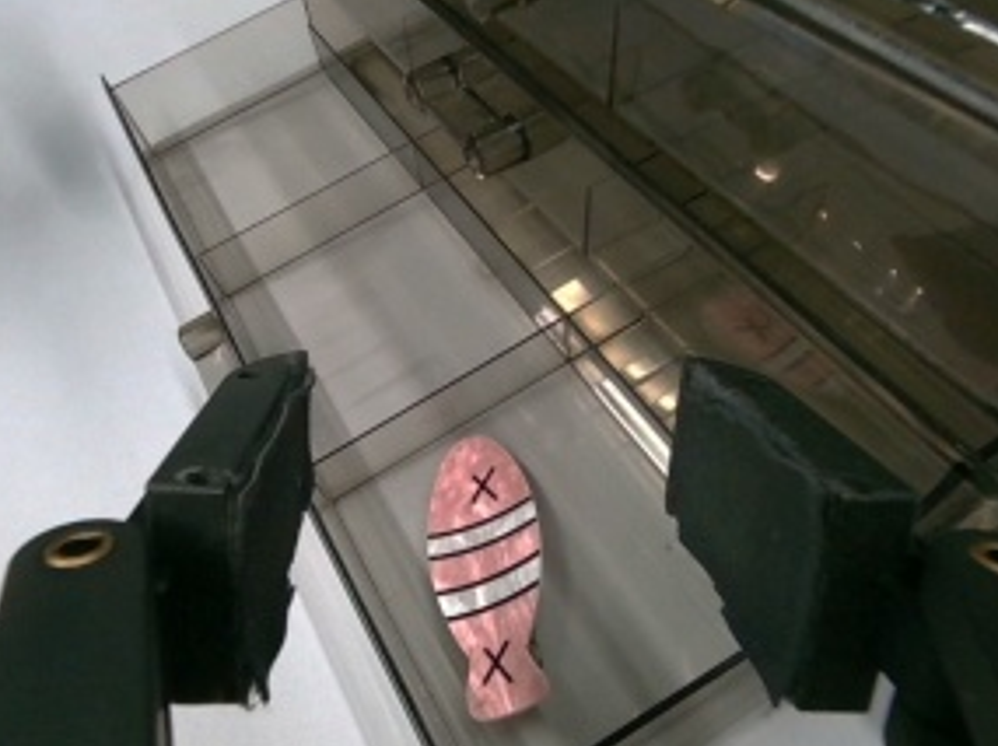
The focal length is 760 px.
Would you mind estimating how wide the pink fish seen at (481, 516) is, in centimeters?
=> Roughly 2.1 centimeters
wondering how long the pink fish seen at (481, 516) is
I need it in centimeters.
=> Roughly 5.6 centimeters
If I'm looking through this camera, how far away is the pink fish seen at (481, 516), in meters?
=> Roughly 0.159 meters
